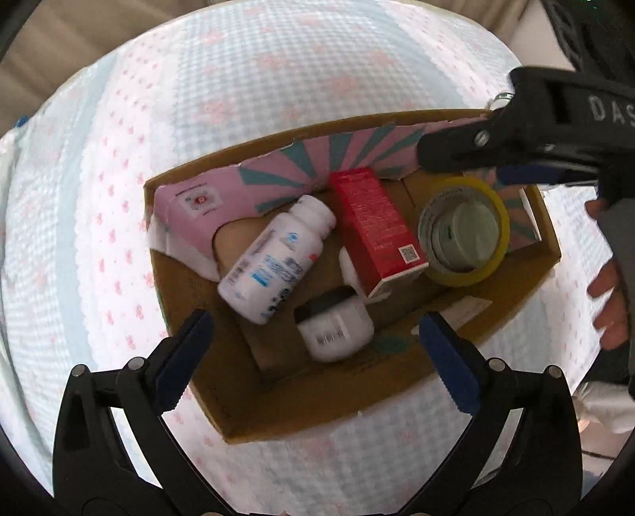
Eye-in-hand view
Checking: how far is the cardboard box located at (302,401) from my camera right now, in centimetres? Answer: Looks like 13.3 centimetres.
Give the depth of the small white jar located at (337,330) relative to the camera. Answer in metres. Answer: About 0.161 metres.
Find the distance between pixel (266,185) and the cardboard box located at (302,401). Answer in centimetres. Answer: It's about 15.3 centimetres.
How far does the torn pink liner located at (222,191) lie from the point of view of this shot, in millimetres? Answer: It's about 162 millimetres away.
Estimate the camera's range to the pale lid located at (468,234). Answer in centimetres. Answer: Looks like 17.9 centimetres.
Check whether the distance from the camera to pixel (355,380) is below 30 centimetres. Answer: yes
